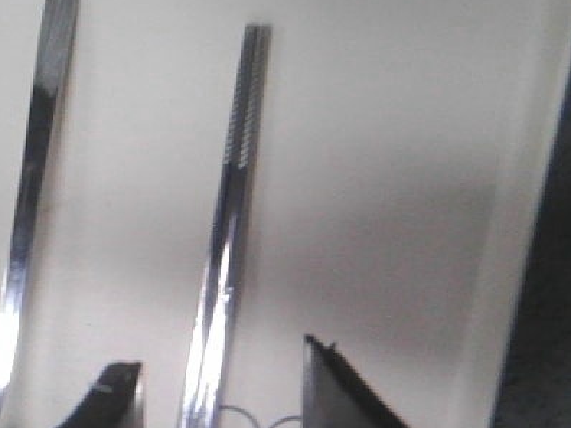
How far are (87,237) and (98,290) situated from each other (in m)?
0.017

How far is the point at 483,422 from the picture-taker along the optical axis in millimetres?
217

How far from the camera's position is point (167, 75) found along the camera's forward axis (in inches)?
8.18

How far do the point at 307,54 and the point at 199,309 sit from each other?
0.270 feet

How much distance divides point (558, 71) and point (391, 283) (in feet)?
0.243

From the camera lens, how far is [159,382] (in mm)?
215

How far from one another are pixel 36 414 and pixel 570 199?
0.173 metres

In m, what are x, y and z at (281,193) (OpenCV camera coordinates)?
(-0.001, -0.006, 0.213)

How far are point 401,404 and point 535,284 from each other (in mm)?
53

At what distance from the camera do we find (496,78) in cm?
21.3

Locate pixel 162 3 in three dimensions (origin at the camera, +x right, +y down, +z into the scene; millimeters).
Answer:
(-36, -62, 206)

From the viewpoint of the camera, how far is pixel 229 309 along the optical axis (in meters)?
0.215

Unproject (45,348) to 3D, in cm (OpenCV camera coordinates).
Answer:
(-7.4, 4.1, 21.3)

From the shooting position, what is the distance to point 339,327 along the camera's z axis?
217 mm

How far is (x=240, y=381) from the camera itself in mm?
217

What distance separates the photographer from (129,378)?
10.2 centimetres

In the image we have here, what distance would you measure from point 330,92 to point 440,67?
3.2 centimetres

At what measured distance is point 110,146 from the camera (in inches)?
8.22
